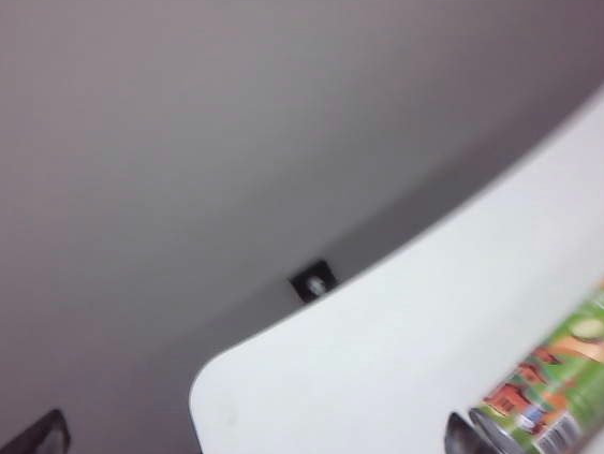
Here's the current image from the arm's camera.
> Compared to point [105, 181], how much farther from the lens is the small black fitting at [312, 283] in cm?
approximately 30.3 centimeters
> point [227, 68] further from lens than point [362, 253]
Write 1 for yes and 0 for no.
0
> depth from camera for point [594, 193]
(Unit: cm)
approximately 52.5 centimeters
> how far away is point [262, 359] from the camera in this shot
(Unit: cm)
approximately 54.4 centimeters
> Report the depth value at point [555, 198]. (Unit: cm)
approximately 54.1 centimeters
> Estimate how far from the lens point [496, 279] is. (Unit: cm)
approximately 49.9 centimeters
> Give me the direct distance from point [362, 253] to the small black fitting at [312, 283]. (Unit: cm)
approximately 12.8 centimeters
